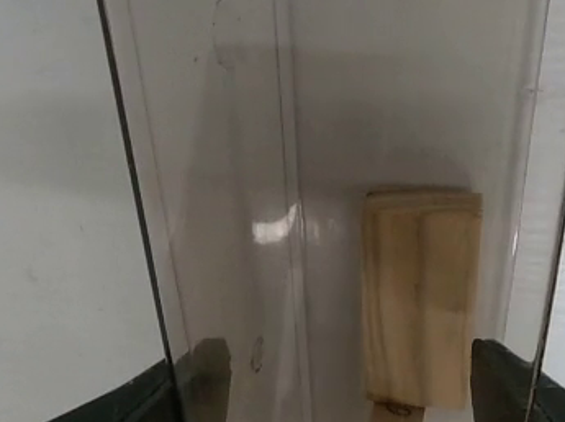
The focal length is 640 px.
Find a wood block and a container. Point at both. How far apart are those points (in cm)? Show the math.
Wood block: pixel (420, 231), depth ≈ 15.7 cm
Container: pixel (351, 59), depth ≈ 15.2 cm
Gap across the image ≈ 4.4 cm
Depth gap = 15.7 - 15.2 = 0.5 cm
Straight-line distance = √(gap across the image² + depth gap²) = √(4.4² + 0.5²) = 4.4 cm
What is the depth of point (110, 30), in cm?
15.4
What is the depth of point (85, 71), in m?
0.16
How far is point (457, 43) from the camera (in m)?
0.15
